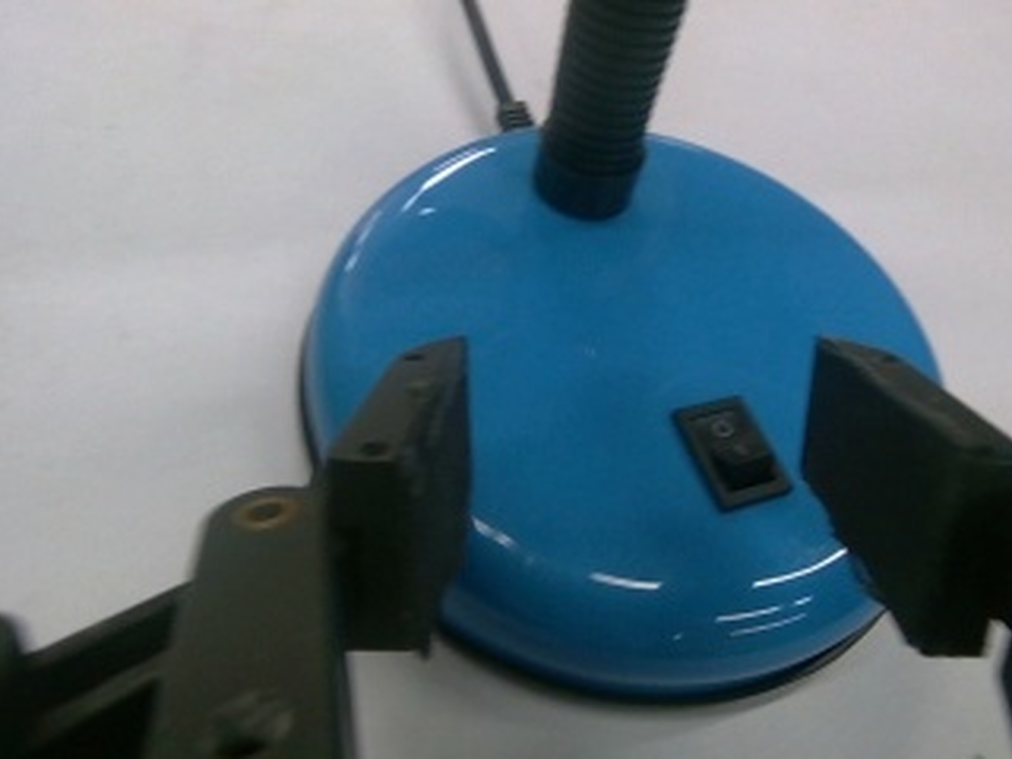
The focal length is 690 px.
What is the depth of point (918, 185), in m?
0.231
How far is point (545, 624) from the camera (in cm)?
11.1
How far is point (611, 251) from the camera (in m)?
0.151
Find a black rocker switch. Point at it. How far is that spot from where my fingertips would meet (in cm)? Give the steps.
Where the fingertips would meet: at (630, 392), depth ≈ 11.2 cm
Black rocker switch: at (719, 431), depth ≈ 12.7 cm
Forward = object depth - fingertip depth = 12.7 - 11.2 = 1.5 cm
Right of the fingertips ≈ 1.8 cm
Down from the fingertips ≈ 0.8 cm
Total distance = √(forward² + right² + down²) = √(1.5² + 1.8² + 0.8²) = 2.5 cm
